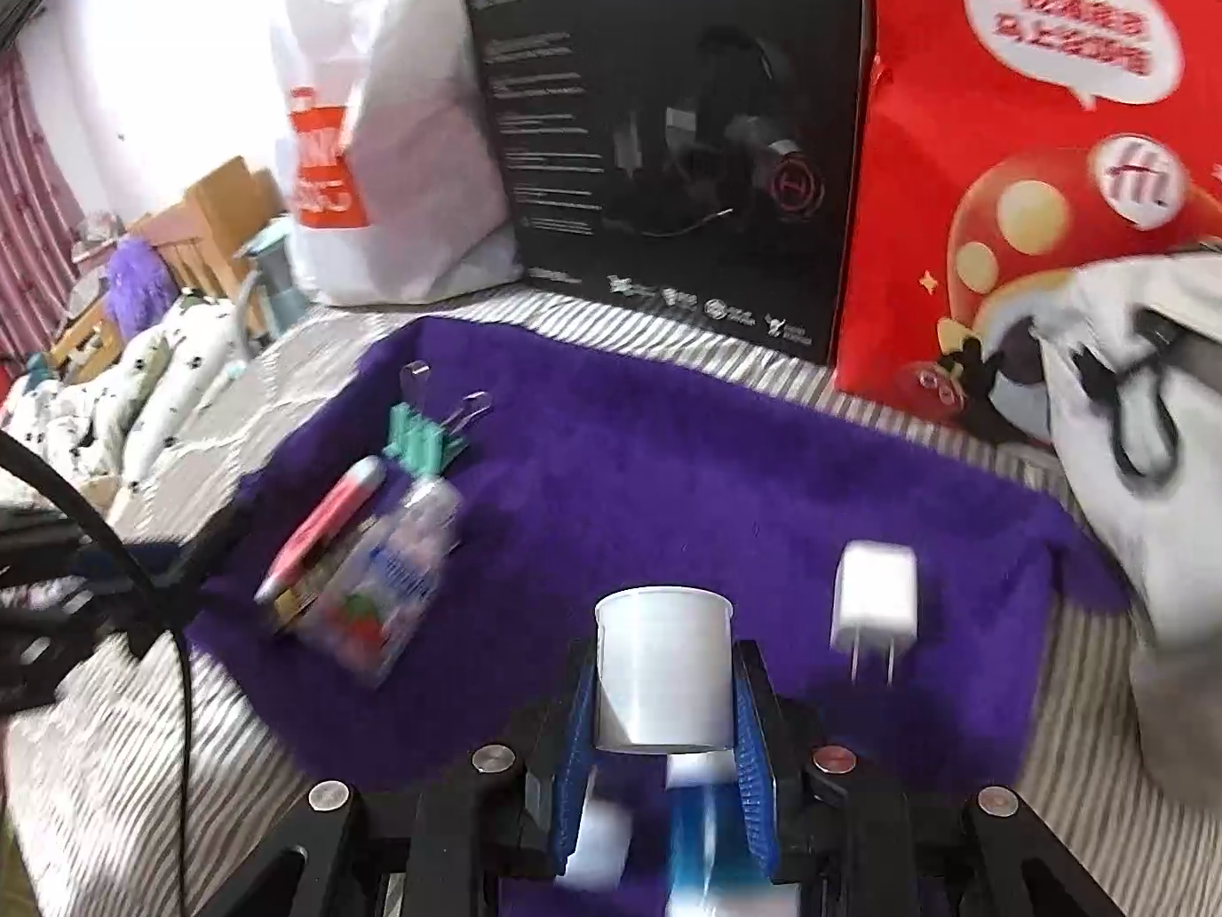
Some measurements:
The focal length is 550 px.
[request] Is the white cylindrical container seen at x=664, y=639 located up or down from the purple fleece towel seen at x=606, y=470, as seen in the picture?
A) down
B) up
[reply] A
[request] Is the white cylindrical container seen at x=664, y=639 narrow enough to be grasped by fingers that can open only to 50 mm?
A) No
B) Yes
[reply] B
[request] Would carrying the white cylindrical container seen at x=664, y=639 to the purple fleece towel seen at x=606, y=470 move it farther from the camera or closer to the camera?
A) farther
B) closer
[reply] A
